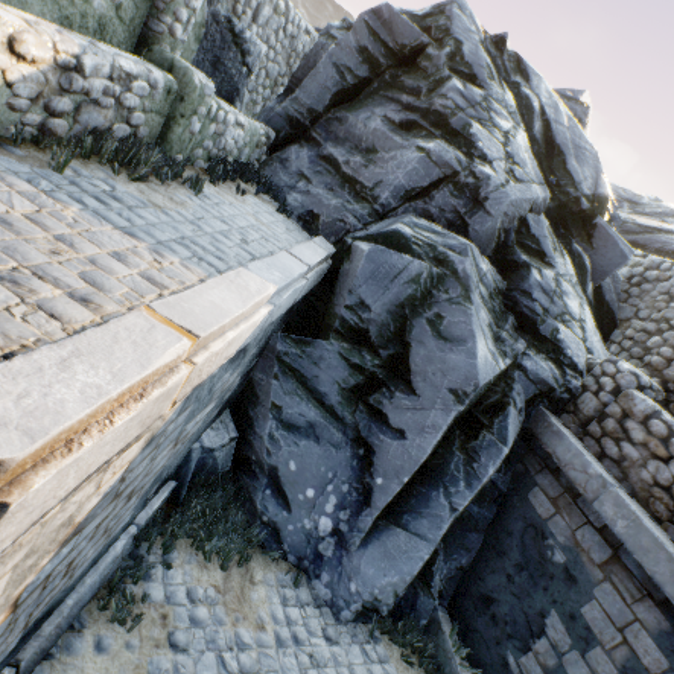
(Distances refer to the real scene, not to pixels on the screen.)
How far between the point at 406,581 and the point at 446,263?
14.2ft

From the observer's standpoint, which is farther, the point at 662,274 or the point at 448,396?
the point at 662,274

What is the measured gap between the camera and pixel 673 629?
16.5 ft

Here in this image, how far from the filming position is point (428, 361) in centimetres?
671

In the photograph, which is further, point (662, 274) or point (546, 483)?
point (662, 274)

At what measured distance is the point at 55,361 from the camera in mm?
1995

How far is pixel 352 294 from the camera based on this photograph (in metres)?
6.62

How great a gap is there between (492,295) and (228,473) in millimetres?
4734

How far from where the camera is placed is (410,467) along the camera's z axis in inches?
255

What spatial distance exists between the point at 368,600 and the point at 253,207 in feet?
18.9

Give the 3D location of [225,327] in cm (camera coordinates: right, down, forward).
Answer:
(-79, -6, 341)

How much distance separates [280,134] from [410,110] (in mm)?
2717

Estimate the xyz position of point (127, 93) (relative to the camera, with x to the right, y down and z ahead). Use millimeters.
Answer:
(-2168, -2491, 5066)

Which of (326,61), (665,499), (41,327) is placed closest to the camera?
(41,327)

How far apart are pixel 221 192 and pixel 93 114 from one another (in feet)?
7.57

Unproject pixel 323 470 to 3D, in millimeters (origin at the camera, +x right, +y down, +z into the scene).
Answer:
(-198, 1847, 6592)

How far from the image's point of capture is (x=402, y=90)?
9136mm

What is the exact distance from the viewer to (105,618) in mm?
4521

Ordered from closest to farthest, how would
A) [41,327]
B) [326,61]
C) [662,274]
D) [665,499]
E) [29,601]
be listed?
1. [41,327]
2. [29,601]
3. [665,499]
4. [662,274]
5. [326,61]

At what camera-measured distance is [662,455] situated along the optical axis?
19.8 feet

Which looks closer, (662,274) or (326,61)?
(662,274)

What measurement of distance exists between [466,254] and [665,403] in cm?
364

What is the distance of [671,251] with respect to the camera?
15.2 meters
